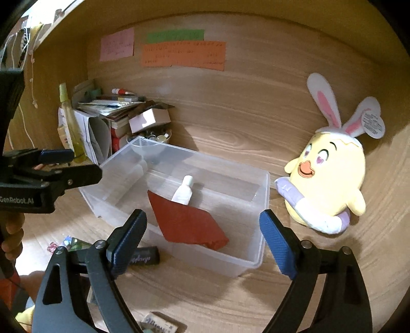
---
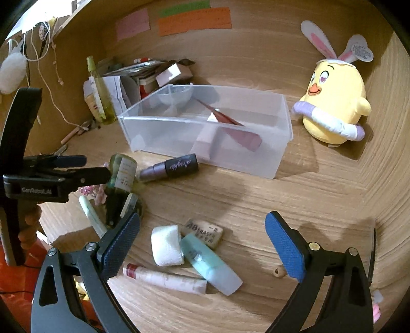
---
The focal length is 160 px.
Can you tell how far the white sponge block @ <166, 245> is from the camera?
121 mm.
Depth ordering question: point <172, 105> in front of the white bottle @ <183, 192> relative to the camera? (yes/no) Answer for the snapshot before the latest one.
No.
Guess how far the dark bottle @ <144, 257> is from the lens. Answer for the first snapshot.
169 mm.
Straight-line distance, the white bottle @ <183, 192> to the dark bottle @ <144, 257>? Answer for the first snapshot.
130 mm.
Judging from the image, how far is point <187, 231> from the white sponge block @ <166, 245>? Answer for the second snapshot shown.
37 mm.
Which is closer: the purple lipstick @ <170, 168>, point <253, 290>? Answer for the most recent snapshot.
Point <253, 290>.
